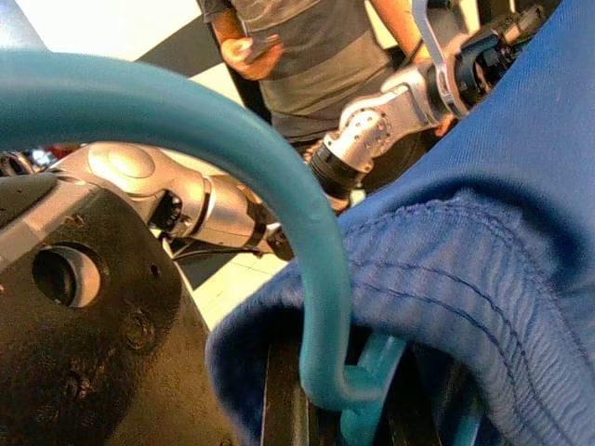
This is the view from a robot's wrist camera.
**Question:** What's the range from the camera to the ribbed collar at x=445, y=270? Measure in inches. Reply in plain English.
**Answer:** Around 2.7 inches.

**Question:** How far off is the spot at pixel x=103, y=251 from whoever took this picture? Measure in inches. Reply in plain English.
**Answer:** That's 9.8 inches.

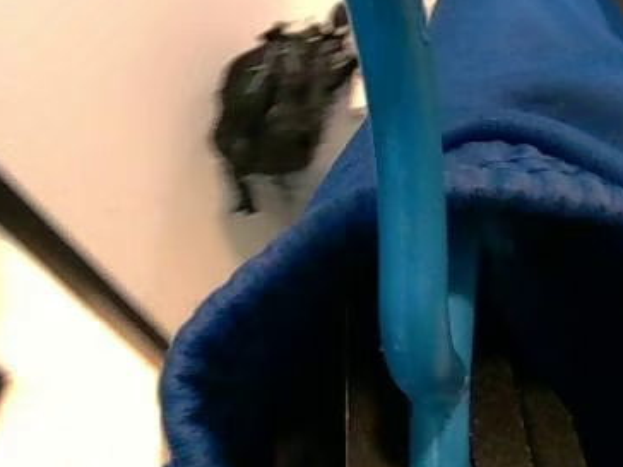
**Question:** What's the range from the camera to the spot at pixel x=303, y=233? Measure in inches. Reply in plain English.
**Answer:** Around 2.8 inches.

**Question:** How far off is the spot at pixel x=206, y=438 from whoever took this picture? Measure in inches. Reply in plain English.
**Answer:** That's 2.8 inches.

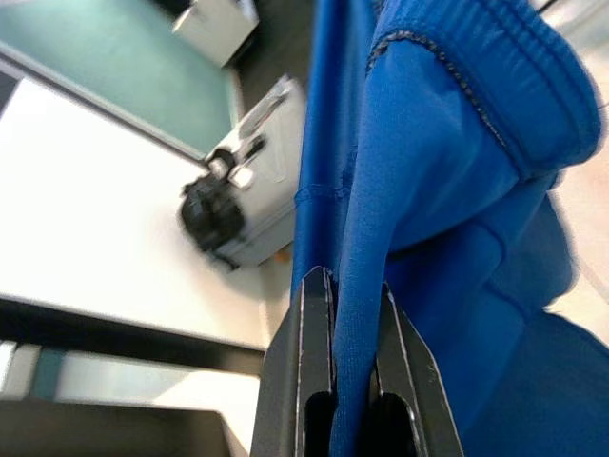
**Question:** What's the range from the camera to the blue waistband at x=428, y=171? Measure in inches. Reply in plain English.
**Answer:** Around 3.5 inches.

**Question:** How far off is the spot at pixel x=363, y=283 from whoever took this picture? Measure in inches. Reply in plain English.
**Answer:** That's 2.8 inches.

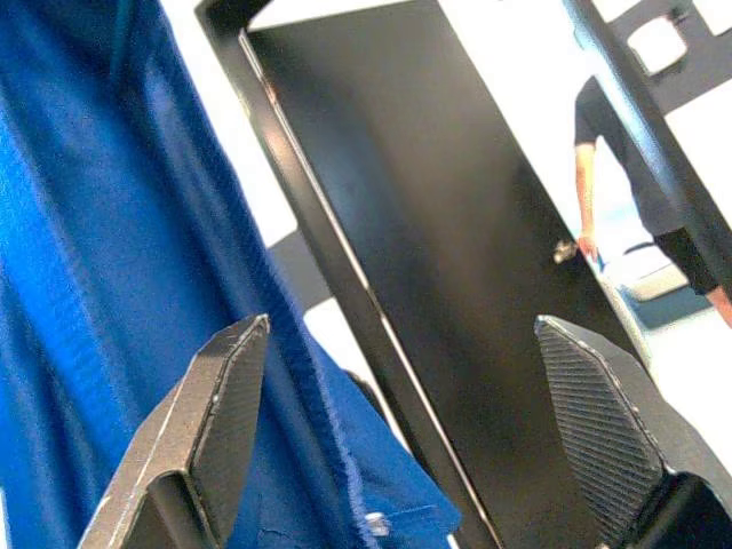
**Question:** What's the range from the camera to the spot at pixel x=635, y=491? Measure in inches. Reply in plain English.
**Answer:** Around 2.9 inches.

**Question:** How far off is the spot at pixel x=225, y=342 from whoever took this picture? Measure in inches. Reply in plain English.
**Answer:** That's 3.8 inches.

